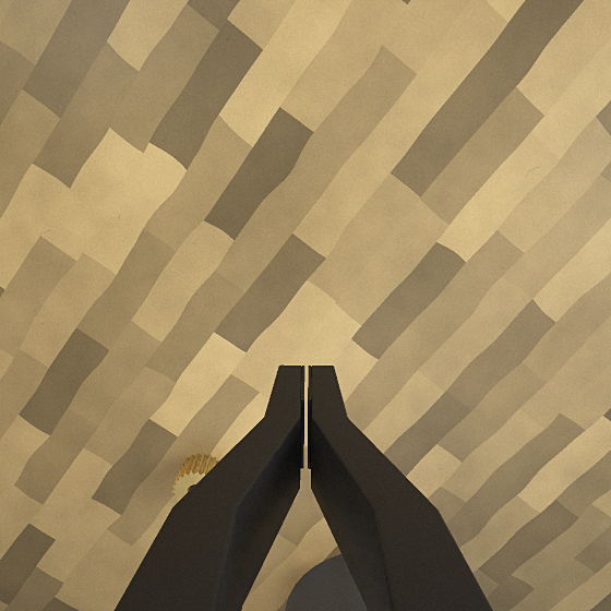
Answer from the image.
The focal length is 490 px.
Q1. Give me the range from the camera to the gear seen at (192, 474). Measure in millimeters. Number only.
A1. 243

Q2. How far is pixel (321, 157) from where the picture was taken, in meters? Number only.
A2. 0.214

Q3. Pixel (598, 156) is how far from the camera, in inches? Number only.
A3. 8.4

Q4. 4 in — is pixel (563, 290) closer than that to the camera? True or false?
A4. False

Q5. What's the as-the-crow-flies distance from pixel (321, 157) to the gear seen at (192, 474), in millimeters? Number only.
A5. 165

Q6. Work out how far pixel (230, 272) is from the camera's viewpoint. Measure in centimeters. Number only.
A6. 22.9

